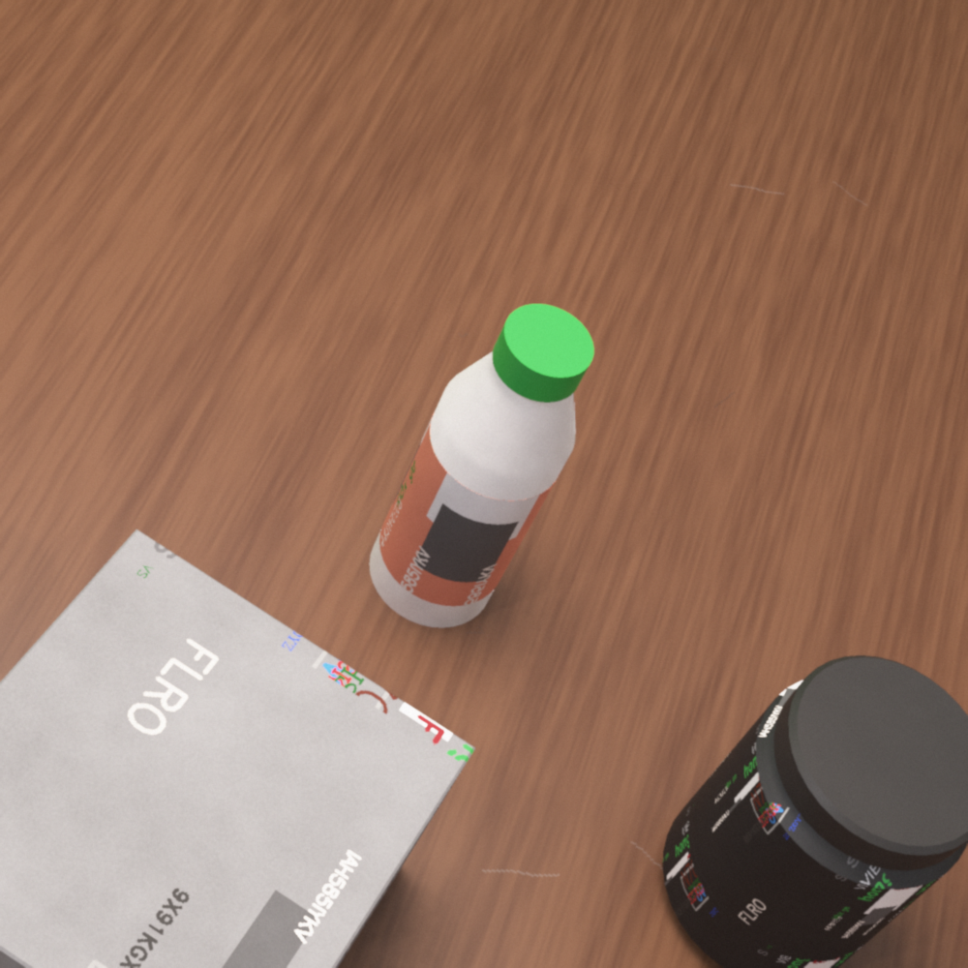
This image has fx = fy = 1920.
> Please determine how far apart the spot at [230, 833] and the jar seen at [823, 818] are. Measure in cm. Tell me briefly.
Looks like 17.8 cm.
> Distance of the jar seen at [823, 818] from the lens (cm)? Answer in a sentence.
The jar seen at [823, 818] sits about 58.0 cm away.
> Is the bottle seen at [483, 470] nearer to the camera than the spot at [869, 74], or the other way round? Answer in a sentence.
It looks like the bottle seen at [483, 470] is nearer.
